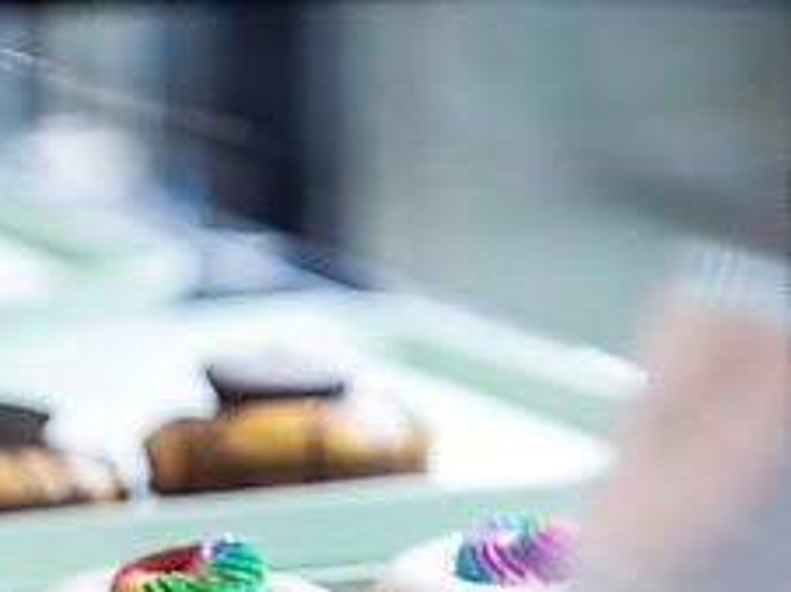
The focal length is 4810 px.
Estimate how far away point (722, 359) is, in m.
0.847
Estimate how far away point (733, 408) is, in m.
0.846
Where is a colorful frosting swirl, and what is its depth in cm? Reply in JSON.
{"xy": [197, 579], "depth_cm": 120.2}
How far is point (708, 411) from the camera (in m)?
0.845
